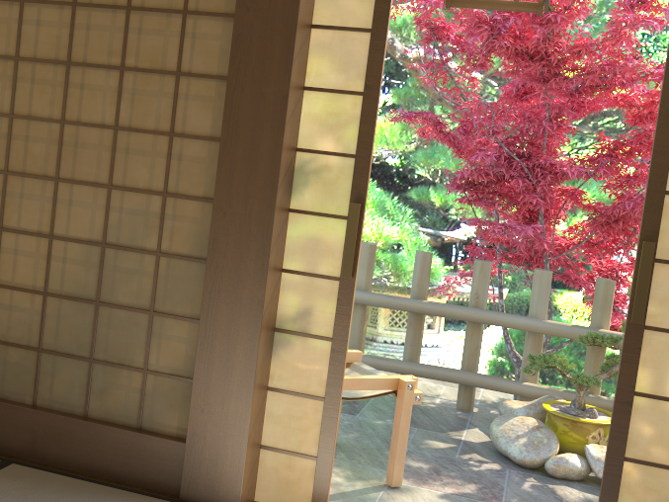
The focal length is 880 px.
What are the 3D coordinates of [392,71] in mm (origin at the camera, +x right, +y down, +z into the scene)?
(622, -1922, 9394)

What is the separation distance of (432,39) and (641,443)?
4205 millimetres

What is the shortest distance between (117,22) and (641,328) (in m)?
2.40

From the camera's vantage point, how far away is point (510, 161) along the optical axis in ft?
20.6

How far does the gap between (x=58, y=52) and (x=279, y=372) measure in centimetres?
165

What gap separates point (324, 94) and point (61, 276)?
1.37 meters

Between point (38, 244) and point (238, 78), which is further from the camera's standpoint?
point (38, 244)

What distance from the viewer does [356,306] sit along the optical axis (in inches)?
244

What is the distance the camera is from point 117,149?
3637mm

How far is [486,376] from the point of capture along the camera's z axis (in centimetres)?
593

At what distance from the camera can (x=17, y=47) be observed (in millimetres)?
3712

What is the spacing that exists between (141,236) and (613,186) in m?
4.21

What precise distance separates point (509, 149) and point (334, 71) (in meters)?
3.03

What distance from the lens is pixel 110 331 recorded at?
3697mm

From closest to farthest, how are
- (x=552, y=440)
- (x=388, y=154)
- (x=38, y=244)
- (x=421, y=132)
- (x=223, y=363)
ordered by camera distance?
(x=223, y=363)
(x=38, y=244)
(x=552, y=440)
(x=421, y=132)
(x=388, y=154)

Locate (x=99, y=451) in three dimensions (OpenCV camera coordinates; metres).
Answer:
(-1.00, 0.85, 3.69)

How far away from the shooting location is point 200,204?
3.57 meters

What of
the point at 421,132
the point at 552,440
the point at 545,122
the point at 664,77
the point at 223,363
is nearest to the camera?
the point at 664,77

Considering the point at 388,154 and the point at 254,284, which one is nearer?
the point at 254,284

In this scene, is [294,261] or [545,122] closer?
[294,261]

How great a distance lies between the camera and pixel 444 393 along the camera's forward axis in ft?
22.5

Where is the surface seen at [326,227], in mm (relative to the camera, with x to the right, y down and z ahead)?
(-33, -95, 3561)

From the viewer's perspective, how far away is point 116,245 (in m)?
3.67
